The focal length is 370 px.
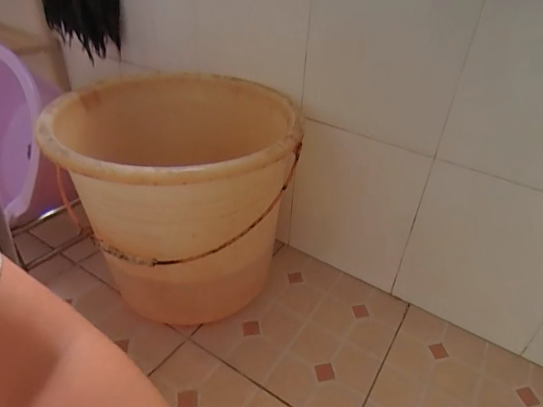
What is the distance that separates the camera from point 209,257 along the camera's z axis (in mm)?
518

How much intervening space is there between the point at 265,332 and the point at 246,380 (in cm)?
8.8

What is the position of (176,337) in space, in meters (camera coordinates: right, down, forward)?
(-0.161, 0.230, 0.659)

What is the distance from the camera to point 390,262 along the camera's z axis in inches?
31.30

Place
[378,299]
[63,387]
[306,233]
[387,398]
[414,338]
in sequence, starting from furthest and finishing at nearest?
[306,233] → [378,299] → [414,338] → [387,398] → [63,387]

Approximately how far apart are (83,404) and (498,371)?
24.89 inches

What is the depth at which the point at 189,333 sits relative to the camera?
66.0cm

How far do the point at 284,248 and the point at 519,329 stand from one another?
0.483 m

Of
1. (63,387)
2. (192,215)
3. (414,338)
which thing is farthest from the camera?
(414,338)

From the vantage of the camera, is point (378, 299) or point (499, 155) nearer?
point (499, 155)

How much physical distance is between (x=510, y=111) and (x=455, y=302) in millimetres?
364

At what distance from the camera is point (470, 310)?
0.651m

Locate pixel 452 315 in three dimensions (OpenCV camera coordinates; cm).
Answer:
(34.0, 21.2, 67.4)

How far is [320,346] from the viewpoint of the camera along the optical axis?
645 millimetres

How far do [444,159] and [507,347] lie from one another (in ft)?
1.203

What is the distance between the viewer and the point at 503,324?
0.621 metres

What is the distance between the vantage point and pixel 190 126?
2.432 feet

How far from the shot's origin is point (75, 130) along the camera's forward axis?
639mm

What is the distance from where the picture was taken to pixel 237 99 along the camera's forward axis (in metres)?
0.705

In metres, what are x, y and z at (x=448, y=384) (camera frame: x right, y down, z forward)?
(0.291, 0.298, 0.589)

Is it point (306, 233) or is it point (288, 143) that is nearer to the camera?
point (288, 143)

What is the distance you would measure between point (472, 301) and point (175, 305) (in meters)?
0.519

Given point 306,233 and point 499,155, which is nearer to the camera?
point 499,155
